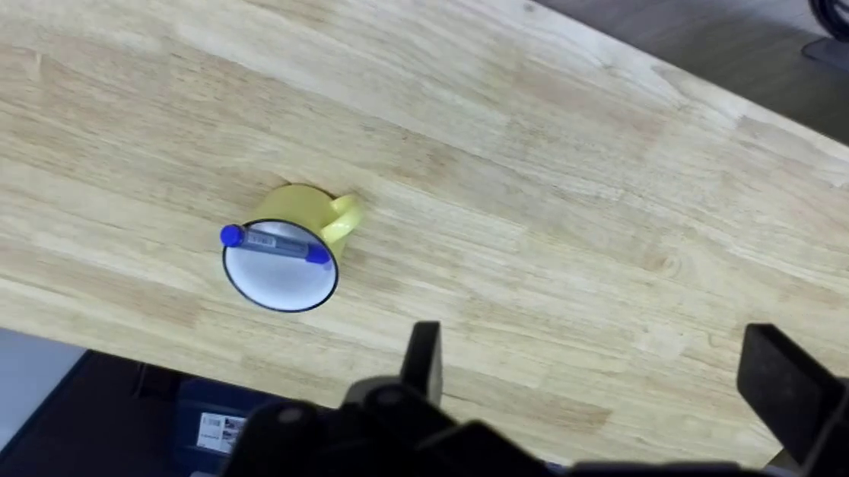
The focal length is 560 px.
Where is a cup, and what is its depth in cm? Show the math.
Pixel: (285, 284)
Endpoints: (265, 307), (310, 185)
Size in the image = √((310 − 265)² + (307 − 185)²) = 130 px
Actual size ≈ 11.9 cm
Depth = focal length × actual size ÷ size in the image = 560 × 11.9 ÷ 130 = 51.3 cm
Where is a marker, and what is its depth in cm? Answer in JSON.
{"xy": [238, 236], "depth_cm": 43.6}
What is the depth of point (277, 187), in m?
0.53
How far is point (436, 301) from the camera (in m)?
0.61
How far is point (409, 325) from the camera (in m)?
0.63
